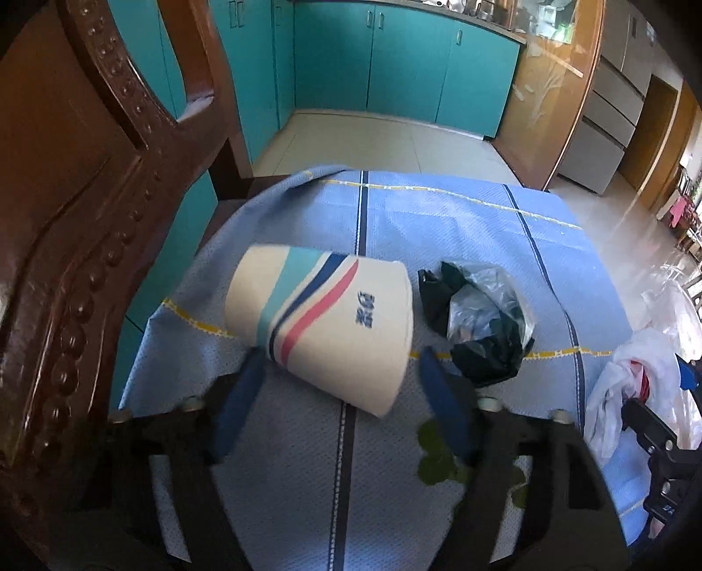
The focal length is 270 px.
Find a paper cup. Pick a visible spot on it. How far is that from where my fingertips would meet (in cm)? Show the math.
Where the fingertips would meet: at (339, 353), depth ≈ 13.1 cm
Paper cup: at (324, 327), depth ≈ 10.9 cm
Forward = object depth - fingertip depth = 10.9 - 13.1 = -2.2 cm
Right of the fingertips ≈ -0.6 cm
Down from the fingertips ≈ -1.7 cm
Distance = √(forward² + right² + down²) = √((-2.2)² + (-0.6)² + (-1.7)²) = 2.8 cm
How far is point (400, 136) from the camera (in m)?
1.266
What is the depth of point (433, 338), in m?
0.154
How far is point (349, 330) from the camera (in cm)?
10.9
